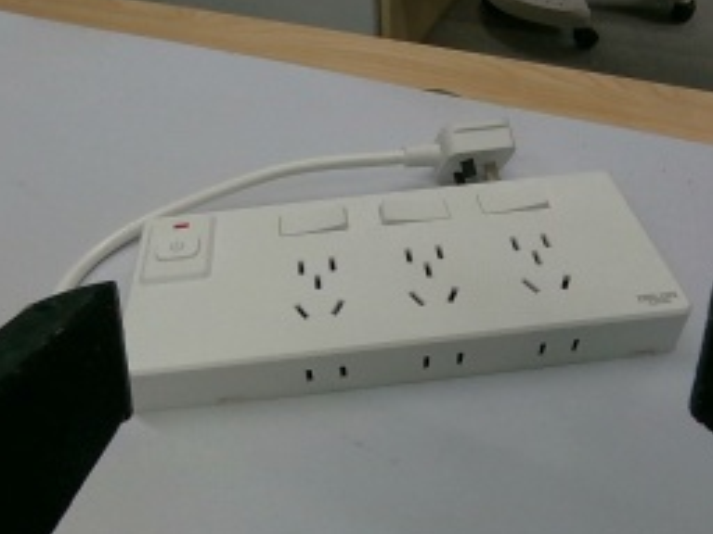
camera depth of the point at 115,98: 15.7 inches
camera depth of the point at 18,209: 12.8 inches
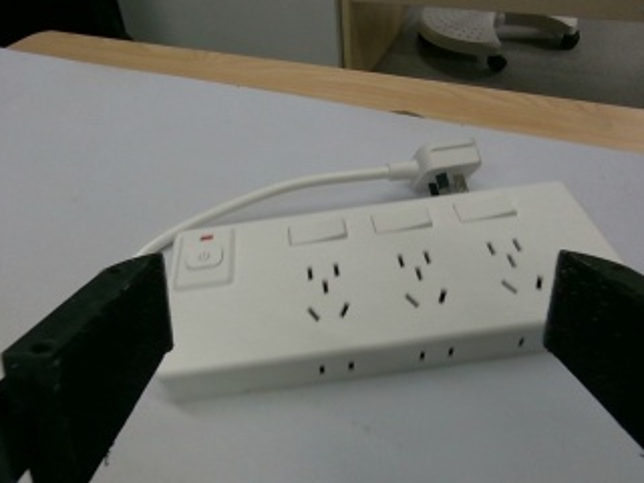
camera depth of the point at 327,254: 8.5 inches
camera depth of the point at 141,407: 7.7 inches
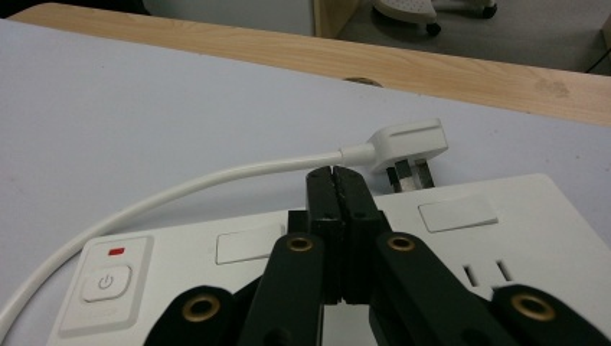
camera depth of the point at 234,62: 11.0 inches
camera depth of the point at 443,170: 7.1 inches
